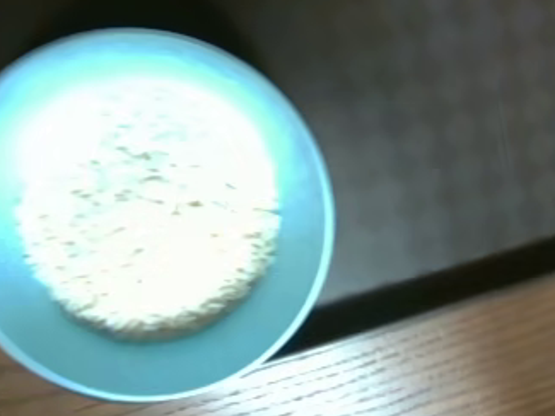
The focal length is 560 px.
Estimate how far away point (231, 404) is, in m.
0.25
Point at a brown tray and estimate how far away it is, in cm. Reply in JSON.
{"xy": [492, 72], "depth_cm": 22.3}
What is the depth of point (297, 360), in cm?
24.8
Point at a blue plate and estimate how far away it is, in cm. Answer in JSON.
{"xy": [113, 369], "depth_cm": 19.8}
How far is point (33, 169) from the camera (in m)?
0.19
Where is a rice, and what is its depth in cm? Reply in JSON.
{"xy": [147, 208], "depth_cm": 20.4}
